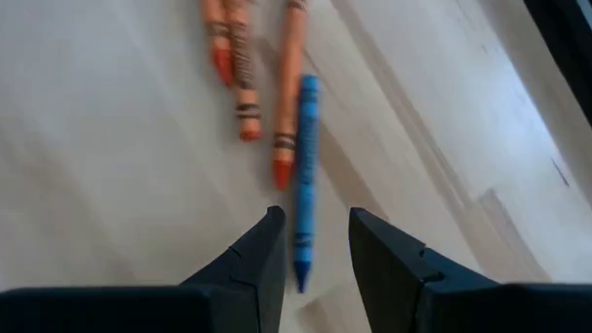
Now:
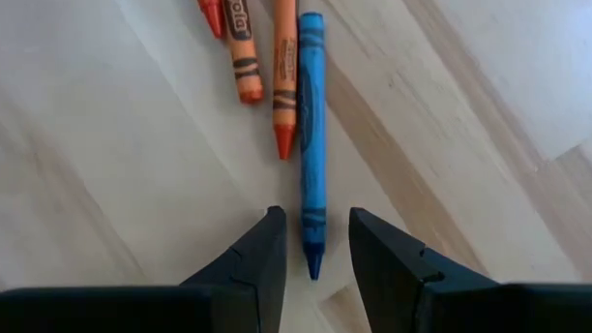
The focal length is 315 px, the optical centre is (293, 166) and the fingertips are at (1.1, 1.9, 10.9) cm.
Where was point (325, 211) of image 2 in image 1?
[313, 235]
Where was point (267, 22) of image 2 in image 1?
[268, 78]
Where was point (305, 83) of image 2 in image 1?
[304, 130]
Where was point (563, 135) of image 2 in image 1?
[483, 180]
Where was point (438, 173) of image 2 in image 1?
[394, 206]
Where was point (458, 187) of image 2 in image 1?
[409, 218]
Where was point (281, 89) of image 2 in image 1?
[285, 132]
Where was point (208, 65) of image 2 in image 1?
[213, 105]
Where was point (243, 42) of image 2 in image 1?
[248, 91]
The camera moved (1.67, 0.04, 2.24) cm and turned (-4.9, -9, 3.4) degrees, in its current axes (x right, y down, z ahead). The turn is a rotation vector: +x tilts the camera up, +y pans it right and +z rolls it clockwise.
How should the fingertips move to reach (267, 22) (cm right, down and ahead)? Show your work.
Same point in image 1: (268, 78)
Lens distortion: small
Without the rotation = (268, 78) rotated by (4.9, 9, -3.4) degrees = (311, 49)
Disparity in x = 311 − 267 = 44 px
Pixels from centre = 311 − 293 = 18 px
Depth = (focal length × move right − pixels from centre × move ahead) ÷ disparity = (315 × 1.67 − 18 × 2.24) ÷ 44 = (526.05 − 40.32) ÷ 44 = 485.73 ÷ 44 = 11.0 cm
Right of the camera = (x − centre x) × depth ÷ focal length = (267 − 293) × 11.0 ÷ 315 = -0.9 cm
Down from the camera = (y − centre y) × depth ÷ focal length = (22 − 166) × 11.0 ÷ 315 = -5.0 cm
From the fingertips = (right, down, depth) − fingertips = (-0.9, -5.0, 11.0) − (1.1, 1.9, 10.9) = (-2.0, -6.9, 0.1) cm
Between the fingers? no
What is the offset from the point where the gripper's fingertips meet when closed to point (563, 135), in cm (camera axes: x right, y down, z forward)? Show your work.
Same point in image 1: (483, 180)
Lens distortion: small
Without the rotation = (483, 180) rotated by (4.9, 9, -3.4) degrees = (558, 139)
Disparity in x = 558 − 563 = -5 px, too small to triangulate
Estimated depth ≈ 11.5 cm
Right of the camera ≈ 10.0 cm
Down from the camera ≈ -1.2 cm
From the fingertips = (right, down, depth) − fingertips = (10.0, -1.2, 11.5) − (1.1, 1.9, 10.9) = (8.9, -3.1, 0.6) cm
Between the fingers? no
